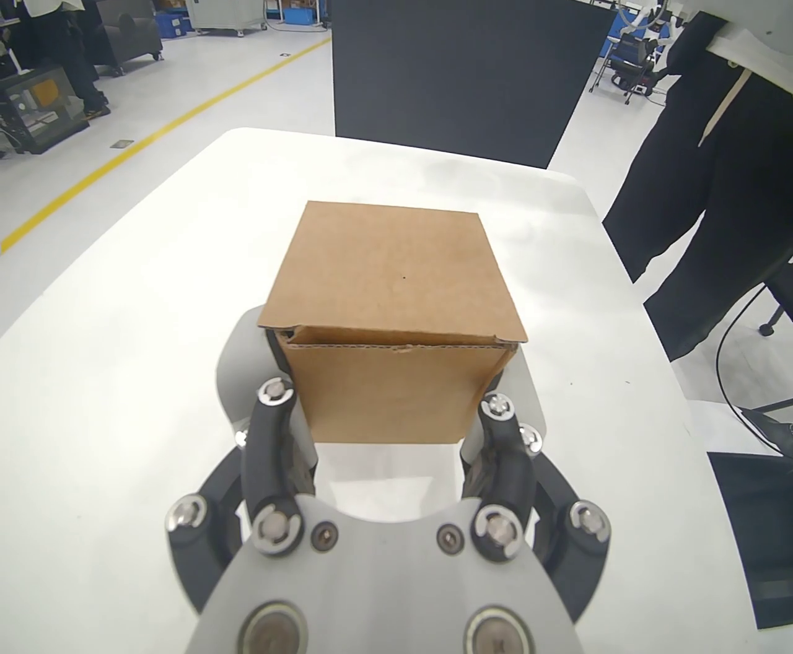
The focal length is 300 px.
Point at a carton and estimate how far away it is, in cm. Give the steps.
Location: (389, 312)
Opposite edges: (259, 318), (524, 334)
Size in pixels = sqrt((524 - 259)**2 + (334 - 318)**2) = 265 px
Real size ~ 8.0 cm
Depth = focal length * real size / size in pixels = 300 * 8.0 / 265 = 9.1 cm
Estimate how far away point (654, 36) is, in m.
3.867
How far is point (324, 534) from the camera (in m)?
0.060
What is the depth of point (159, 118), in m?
2.050
